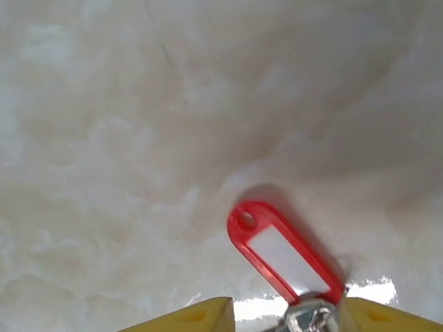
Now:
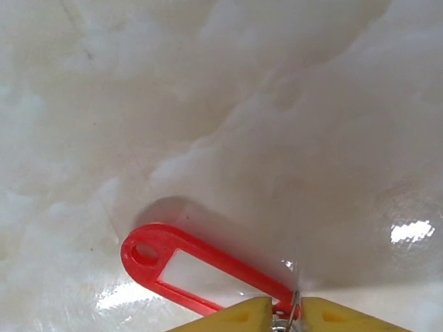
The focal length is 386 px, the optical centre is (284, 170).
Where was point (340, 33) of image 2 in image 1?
[358, 86]
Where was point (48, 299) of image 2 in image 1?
[145, 274]
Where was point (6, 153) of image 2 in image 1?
[128, 167]
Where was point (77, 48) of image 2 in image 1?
[179, 97]
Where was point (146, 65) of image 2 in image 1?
[223, 109]
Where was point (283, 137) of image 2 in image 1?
[316, 160]
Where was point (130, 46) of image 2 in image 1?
[213, 96]
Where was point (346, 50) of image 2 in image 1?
[362, 98]
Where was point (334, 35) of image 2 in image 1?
[354, 87]
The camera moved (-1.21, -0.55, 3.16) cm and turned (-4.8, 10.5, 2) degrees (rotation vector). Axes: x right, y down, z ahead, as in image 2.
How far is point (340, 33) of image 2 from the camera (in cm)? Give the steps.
Match in image 1: (358, 86)
Lens distortion: small
Corrected for the turn = (358, 86) rotated by (4.8, -10.5, -2) degrees = (284, 52)
Disparity in x = 284 − 340 = -56 px
Pixels from centre = 284 − 284 = 0 px
Depth = (focal length × move right − pixels from centre × move ahead) / disparity = (386 × (-1.21) − 0 × 3.16) / (-56) = (-467.06 − 0) / (-56) = -467.06 / (-56) = 8.3 cm
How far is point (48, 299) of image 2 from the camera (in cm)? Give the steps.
Match in image 1: (145, 274)
Lens distortion: small
Corrected for the turn = (145, 274) rotated by (4.8, -10.5, -2) degrees = (66, 254)
Disparity in y = 254 − 299 = -45 px
Pixels from centre = 254 − 170 = 84 px
Depth = (focal length × move down − pixels from centre × move ahead) / disparity = (386 × (-0.55) − 84 × 3.16) / (-45) = (-212.3 − 265.44) / (-45) = -477.74 / (-45) = 10.6 cm
